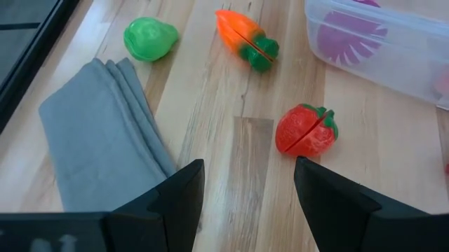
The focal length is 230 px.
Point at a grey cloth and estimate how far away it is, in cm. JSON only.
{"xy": [113, 162], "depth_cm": 22.3}
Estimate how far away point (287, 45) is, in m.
0.250
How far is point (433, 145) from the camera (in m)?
0.178
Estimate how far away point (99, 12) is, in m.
0.363
